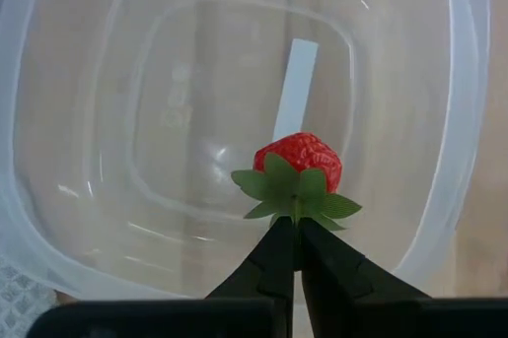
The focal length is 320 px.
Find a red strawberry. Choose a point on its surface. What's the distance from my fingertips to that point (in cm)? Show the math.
Where the fingertips would meet: at (303, 231), depth ≈ 10.9 cm
Red strawberry: at (299, 157), depth ≈ 11.9 cm
Forward = object depth − fingertip depth = 11.9 − 10.9 = 1.0 cm
Right of the fingertips ≈ 0.0 cm
Down from the fingertips ≈ -2.6 cm
Straight-line distance = √(forward² + right² + down²) = √(1.0² + 0.0² + (-2.6)²) = 2.8 cm
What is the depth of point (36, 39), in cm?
15.9
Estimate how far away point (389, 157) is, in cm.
15.6
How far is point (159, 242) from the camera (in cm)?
15.4
